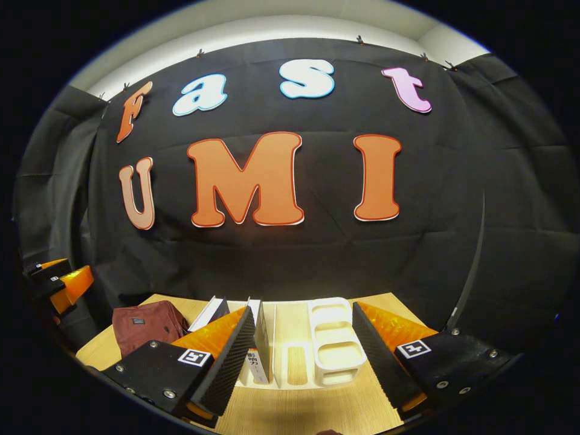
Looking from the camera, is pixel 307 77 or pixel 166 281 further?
pixel 166 281

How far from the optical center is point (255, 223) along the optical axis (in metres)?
0.601

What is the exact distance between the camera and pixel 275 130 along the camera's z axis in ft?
1.740

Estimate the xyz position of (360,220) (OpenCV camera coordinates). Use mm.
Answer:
(229, 9, 603)

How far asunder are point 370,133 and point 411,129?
179mm

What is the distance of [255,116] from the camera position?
0.521 metres

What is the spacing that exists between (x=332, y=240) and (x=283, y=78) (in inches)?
25.88

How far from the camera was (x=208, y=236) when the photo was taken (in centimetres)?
61.6

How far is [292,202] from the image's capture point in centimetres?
58.0

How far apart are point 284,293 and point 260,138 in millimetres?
628

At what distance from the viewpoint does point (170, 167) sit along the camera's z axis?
0.548 meters

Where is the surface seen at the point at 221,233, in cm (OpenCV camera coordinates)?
(-22.7, 5.9, 61.1)

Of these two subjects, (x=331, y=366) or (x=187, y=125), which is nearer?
(x=331, y=366)

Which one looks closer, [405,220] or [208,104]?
[208,104]

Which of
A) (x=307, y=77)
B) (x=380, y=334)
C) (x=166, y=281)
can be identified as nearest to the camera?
(x=380, y=334)

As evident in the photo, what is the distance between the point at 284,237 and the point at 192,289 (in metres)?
0.489

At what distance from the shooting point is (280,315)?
0.470 metres

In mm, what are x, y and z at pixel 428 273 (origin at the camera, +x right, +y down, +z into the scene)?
(628, 283, 676)

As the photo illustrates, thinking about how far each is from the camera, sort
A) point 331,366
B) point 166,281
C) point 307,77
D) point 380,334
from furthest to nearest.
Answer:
point 166,281 > point 307,77 > point 331,366 > point 380,334

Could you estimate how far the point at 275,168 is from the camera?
551mm

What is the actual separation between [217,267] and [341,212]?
0.490m

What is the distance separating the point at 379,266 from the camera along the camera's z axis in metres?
0.664

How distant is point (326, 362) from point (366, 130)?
0.711 metres
